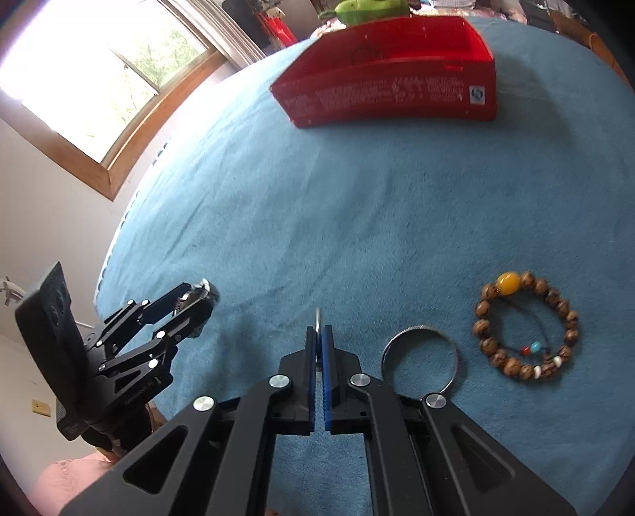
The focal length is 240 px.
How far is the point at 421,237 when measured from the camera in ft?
0.519

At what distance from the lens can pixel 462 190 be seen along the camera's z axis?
154mm

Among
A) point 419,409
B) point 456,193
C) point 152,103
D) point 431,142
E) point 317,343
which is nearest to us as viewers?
point 419,409

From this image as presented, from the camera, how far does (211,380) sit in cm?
19.8

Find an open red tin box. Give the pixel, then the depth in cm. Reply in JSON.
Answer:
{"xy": [389, 99], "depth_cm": 19.1}

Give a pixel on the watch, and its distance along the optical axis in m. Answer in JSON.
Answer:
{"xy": [204, 287], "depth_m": 0.193}

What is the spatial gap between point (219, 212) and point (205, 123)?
0.407 m

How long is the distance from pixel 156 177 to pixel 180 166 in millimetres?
151

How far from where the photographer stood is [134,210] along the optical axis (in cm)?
51.6

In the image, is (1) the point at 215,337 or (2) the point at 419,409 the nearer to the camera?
(2) the point at 419,409

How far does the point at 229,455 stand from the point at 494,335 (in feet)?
0.481

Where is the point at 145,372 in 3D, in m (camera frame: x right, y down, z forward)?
(-0.107, 0.063, 0.115)

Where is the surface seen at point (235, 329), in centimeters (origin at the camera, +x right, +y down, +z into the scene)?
(-7.3, 5.2, 20.5)

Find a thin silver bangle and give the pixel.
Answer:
[317,317]

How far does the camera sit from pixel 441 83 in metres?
0.148

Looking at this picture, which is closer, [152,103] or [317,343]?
[317,343]

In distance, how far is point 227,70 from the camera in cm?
140.1

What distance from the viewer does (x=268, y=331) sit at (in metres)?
0.188

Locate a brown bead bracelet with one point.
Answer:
(507, 283)

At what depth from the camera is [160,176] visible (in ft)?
1.636

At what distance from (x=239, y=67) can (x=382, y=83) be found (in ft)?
6.841
